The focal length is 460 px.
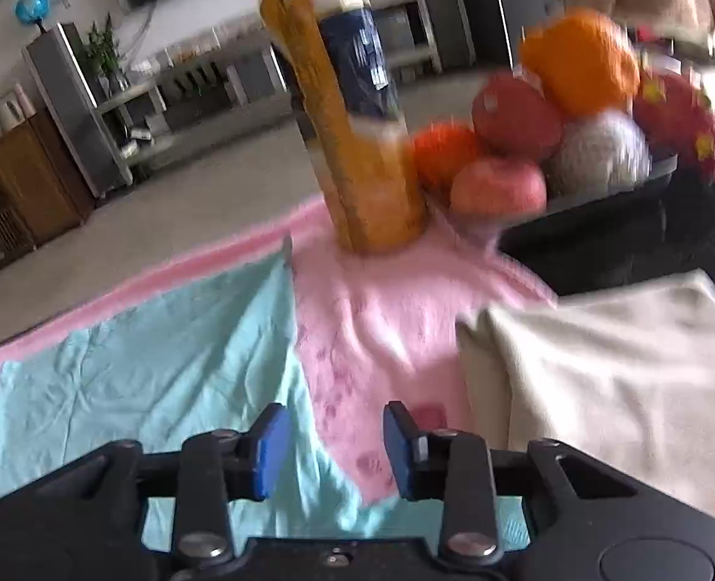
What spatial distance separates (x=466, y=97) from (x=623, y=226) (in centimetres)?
166.7

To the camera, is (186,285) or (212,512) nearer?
(212,512)

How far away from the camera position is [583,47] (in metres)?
0.311

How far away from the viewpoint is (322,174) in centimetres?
38.2

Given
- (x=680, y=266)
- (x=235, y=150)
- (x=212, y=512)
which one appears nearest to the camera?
(x=212, y=512)

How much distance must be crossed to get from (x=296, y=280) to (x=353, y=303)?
0.240 ft

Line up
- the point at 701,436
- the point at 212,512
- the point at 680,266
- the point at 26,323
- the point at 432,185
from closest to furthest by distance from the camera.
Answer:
the point at 212,512 → the point at 701,436 → the point at 680,266 → the point at 432,185 → the point at 26,323

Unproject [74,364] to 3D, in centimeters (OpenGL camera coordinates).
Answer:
(-29.2, -7.5, -40.6)

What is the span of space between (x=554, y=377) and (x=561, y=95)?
254 mm

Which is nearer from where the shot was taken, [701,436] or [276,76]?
[701,436]

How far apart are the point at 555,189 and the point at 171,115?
2.118 m

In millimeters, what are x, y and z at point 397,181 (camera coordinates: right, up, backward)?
(34, 92, -377)

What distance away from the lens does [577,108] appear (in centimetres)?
34.3

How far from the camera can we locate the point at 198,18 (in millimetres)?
1842

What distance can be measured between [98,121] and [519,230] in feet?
7.128

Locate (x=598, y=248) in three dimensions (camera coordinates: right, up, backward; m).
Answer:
(0.211, 0.038, -0.362)

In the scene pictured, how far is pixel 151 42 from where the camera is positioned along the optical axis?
1854 mm

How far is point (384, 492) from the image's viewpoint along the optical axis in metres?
0.238

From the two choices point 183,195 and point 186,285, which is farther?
point 183,195

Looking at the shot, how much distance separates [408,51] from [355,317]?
2.044 metres

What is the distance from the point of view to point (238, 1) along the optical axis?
1838 millimetres

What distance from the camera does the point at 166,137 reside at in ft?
6.631

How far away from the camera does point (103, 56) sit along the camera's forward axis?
175.6 cm
